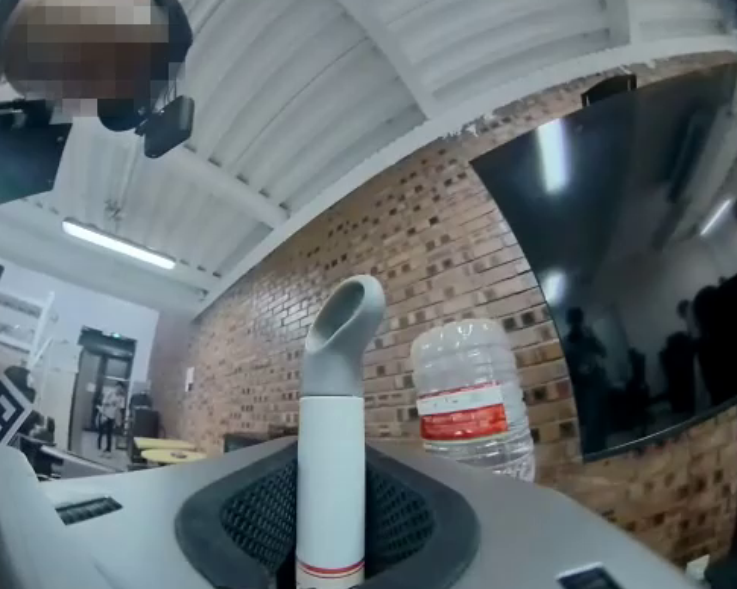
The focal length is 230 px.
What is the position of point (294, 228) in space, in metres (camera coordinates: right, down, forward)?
(-0.662, -0.614, 1.979)

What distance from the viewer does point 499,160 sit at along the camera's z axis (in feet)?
1.905

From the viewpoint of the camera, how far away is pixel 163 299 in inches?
105.01

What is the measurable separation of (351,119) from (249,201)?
117.6 cm

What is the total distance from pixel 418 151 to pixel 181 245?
9.606 ft

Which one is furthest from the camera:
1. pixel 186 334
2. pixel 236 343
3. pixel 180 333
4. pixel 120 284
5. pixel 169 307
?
pixel 180 333

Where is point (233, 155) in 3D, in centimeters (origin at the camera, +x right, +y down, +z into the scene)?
(-114.2, -127.2, 165.9)

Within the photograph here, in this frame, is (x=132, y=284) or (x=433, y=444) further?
(x=132, y=284)

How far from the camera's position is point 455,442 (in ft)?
1.389

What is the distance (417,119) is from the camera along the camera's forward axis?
165.8 centimetres

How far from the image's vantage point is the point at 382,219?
135.6 cm

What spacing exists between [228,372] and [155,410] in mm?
3887

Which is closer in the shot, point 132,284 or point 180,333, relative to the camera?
point 132,284

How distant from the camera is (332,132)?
168.6 centimetres

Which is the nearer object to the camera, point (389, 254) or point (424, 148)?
point (389, 254)

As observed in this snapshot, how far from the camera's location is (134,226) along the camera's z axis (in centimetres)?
189.6

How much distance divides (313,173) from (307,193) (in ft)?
0.787

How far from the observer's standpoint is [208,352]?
2299 mm

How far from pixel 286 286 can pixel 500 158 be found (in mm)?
1564

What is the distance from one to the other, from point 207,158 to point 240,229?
949 mm

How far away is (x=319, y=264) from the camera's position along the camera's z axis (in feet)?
5.100

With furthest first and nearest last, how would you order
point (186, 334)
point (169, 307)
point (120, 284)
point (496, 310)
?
point (186, 334), point (169, 307), point (120, 284), point (496, 310)

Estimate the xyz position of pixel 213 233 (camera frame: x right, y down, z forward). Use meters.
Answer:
(-1.839, -0.790, 2.349)
